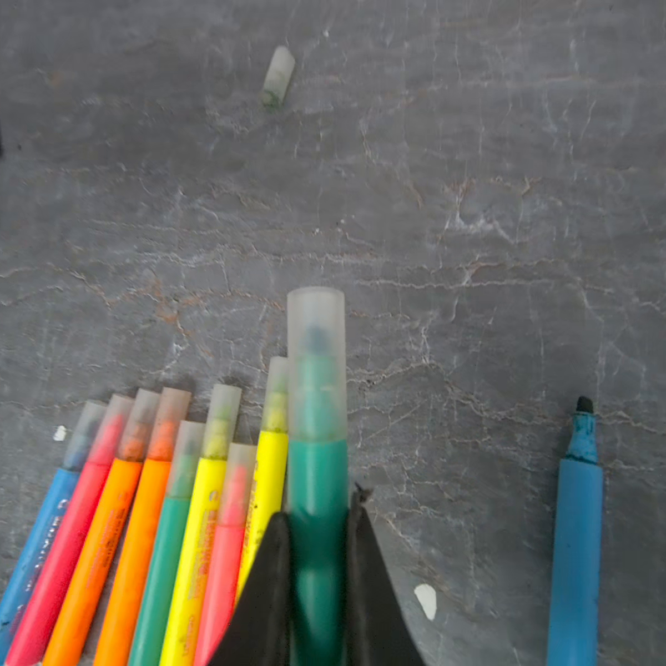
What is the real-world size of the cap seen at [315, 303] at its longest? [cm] 3.5 centimetres.
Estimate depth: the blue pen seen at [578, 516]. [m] 0.146 metres.
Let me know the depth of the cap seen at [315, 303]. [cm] 9.5 centimetres.
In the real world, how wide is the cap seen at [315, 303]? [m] 0.014 metres.
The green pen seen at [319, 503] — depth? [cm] 8.6 centimetres.
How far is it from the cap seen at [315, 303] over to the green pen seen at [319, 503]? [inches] 1.7 inches.
